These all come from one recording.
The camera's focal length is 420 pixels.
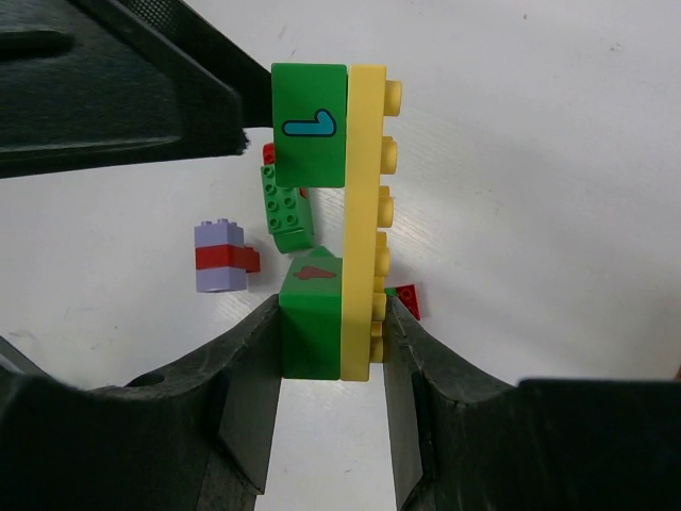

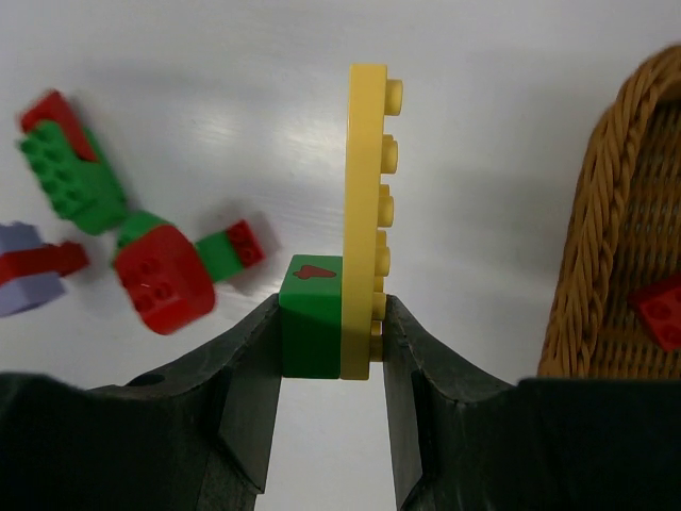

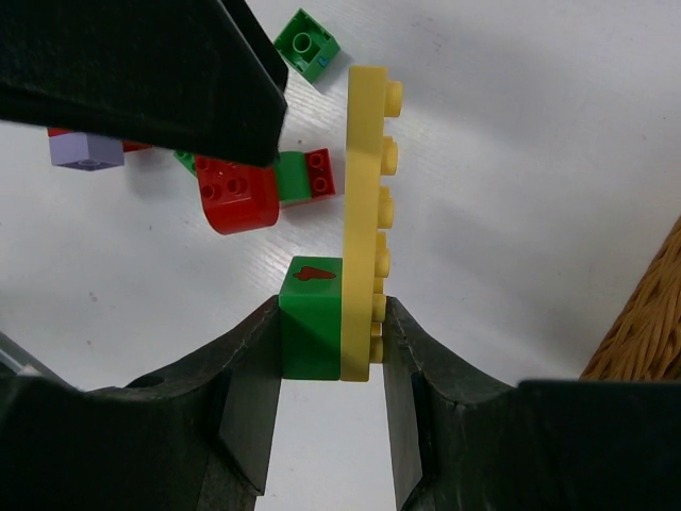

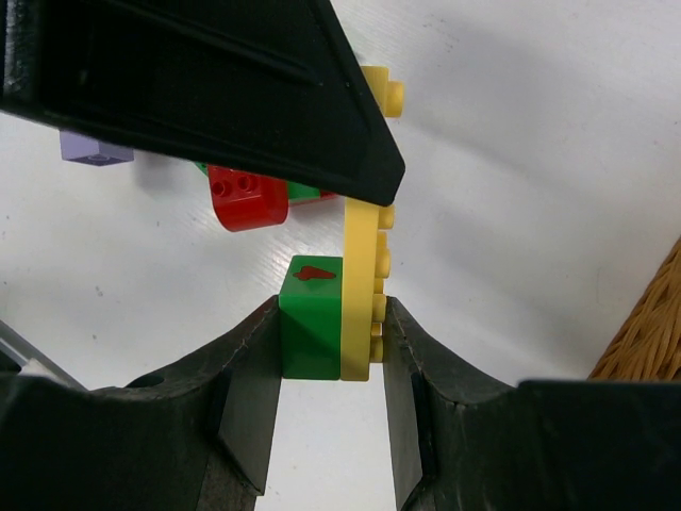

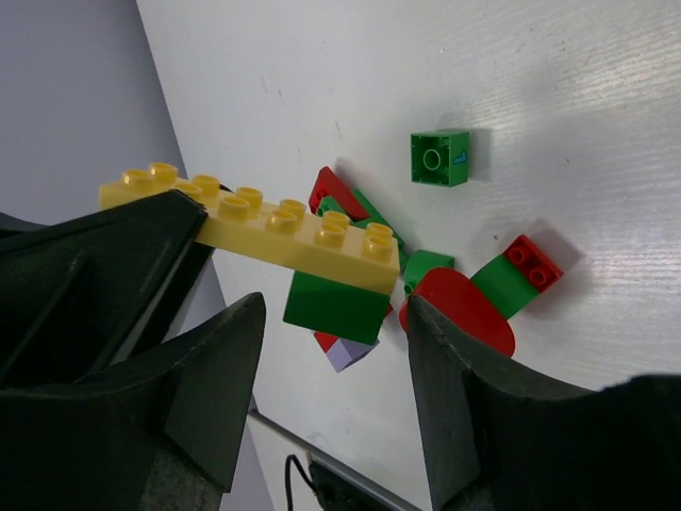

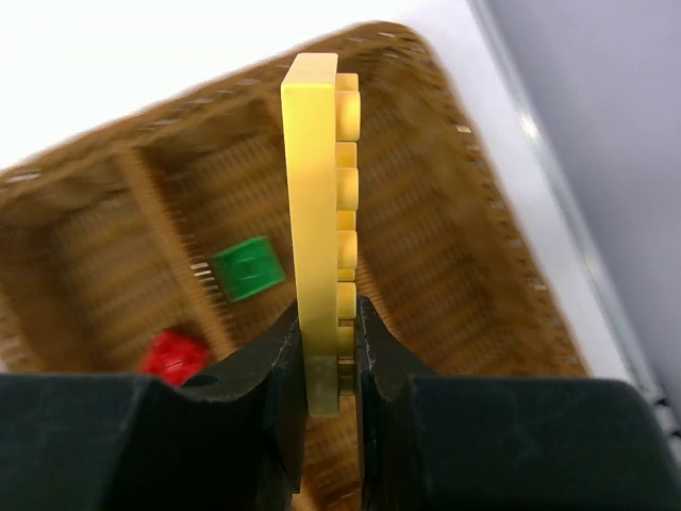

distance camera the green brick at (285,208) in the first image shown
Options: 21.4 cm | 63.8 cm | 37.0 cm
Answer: 37.0 cm
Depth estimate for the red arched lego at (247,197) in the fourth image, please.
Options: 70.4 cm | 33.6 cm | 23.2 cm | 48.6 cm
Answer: 23.2 cm
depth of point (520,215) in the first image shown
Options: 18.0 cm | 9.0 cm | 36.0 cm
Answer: 36.0 cm
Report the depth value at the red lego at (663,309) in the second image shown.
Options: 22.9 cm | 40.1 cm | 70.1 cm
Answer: 22.9 cm
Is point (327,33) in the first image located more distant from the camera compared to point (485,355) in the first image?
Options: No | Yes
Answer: Yes
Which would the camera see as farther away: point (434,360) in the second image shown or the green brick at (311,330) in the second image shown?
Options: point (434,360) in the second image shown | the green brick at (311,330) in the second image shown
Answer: the green brick at (311,330) in the second image shown
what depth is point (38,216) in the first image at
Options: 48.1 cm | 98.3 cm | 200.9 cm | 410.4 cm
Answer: 48.1 cm
